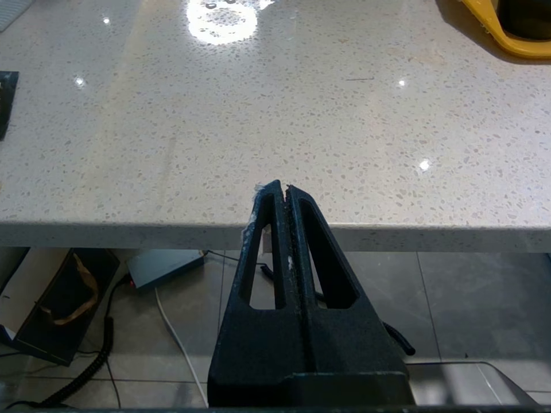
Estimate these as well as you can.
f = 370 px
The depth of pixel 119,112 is 0.31 meters.
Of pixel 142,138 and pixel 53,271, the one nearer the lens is pixel 142,138.
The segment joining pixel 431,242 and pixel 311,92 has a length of 0.16 meters.
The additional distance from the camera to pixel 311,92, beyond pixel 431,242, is 0.06 meters.
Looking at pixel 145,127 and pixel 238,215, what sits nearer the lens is pixel 238,215.
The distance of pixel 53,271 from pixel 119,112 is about 0.73 meters.
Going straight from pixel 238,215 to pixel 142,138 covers 0.11 meters.
